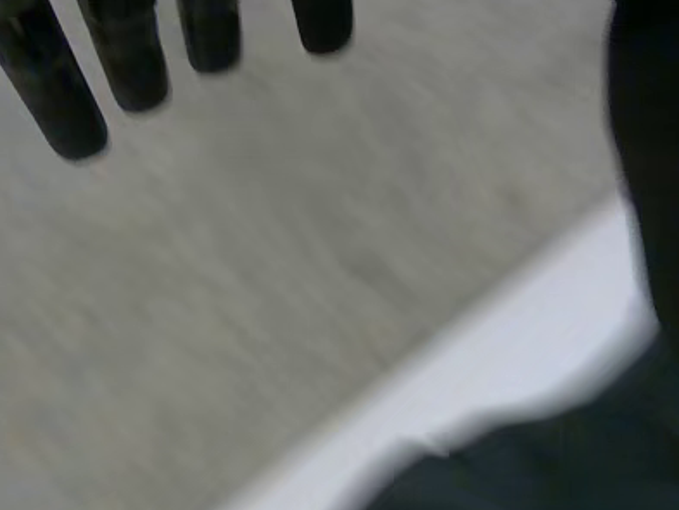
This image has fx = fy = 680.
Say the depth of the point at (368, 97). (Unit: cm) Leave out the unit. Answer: 67.8
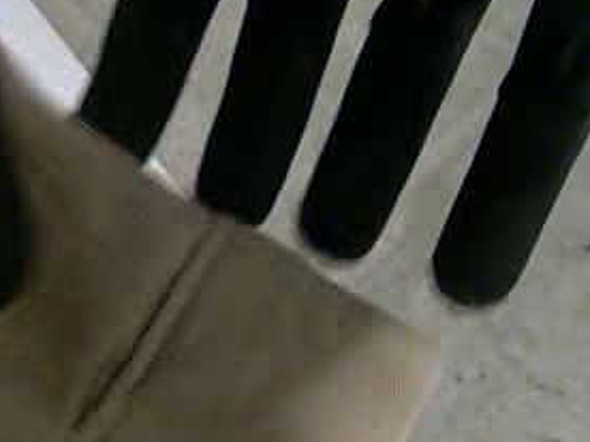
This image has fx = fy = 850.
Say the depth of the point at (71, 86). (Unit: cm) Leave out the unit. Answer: 53.7
